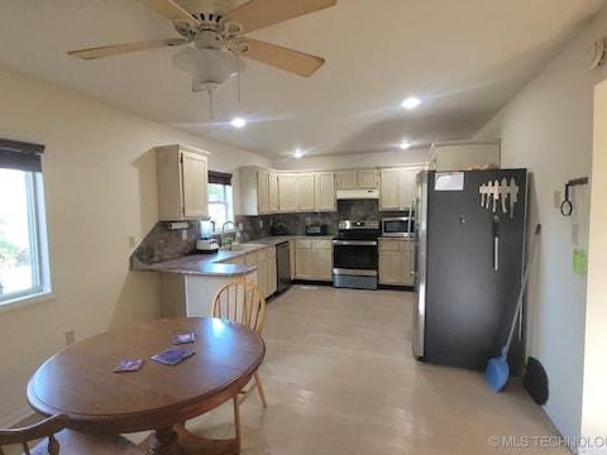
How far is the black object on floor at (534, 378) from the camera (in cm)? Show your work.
Edge pixels: (536, 358), (536, 403)
Real span ≈ 32.4 cm
Span in pixels = 403 - 358 = 45 px
Focal length ≈ 320 px
Depth = focal length * real span / span in pixels = 320 * 32.4 / 45 = 230.4 cm
